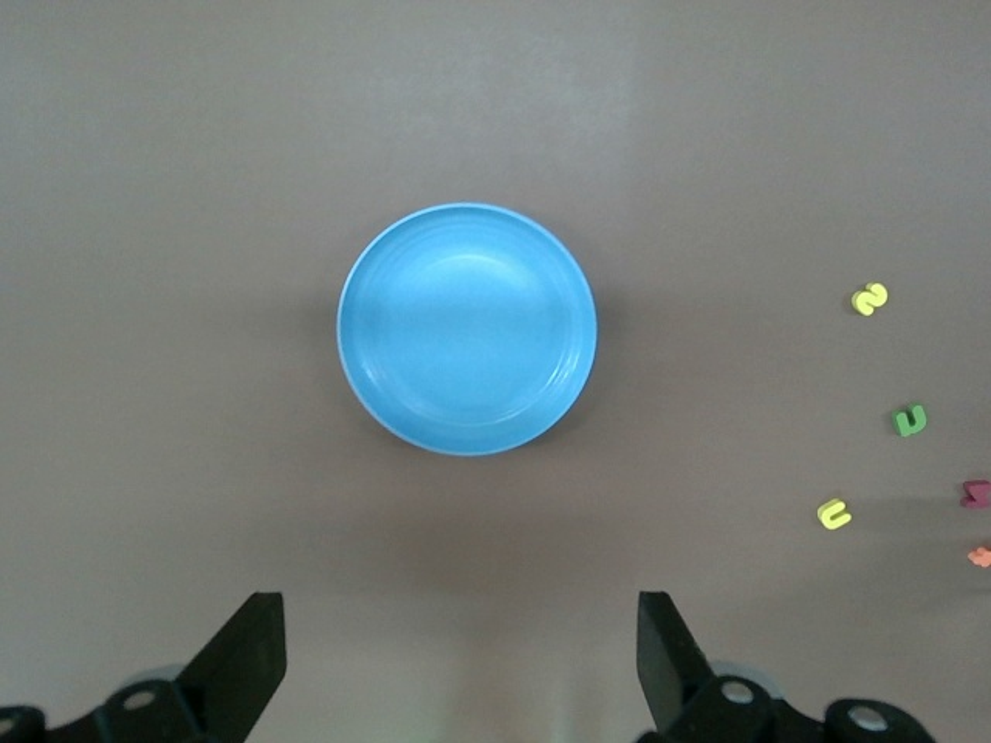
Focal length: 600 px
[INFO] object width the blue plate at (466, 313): 0.196 meters
